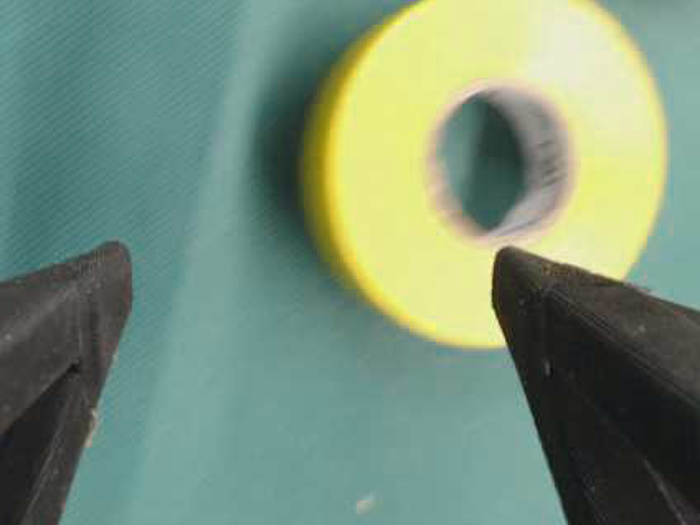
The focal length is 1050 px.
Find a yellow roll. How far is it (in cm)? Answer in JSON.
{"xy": [525, 42], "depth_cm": 21.6}
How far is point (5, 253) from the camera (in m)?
0.207
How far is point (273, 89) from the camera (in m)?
0.220
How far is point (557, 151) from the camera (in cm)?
22.3
